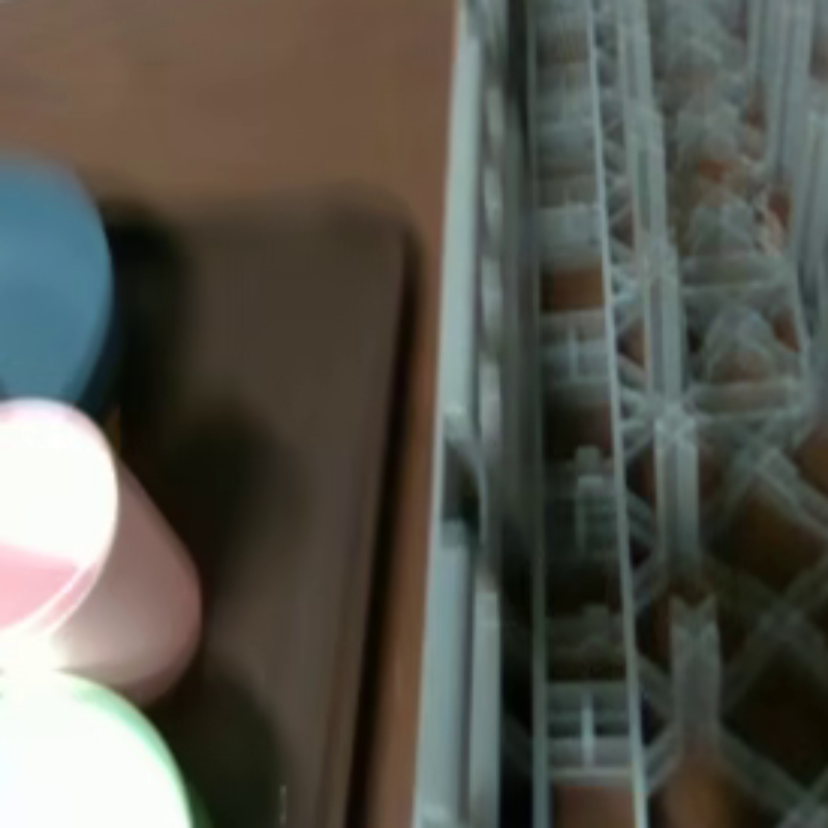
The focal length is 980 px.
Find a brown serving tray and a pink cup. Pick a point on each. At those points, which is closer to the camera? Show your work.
Brown serving tray: at (266, 287), depth ≈ 41.5 cm
Pink cup: at (31, 576), depth ≈ 30.6 cm
Depths: 30.6 < 41.5
Closer: pink cup
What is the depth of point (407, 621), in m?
0.325
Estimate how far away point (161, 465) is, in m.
0.379
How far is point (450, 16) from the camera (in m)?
0.486
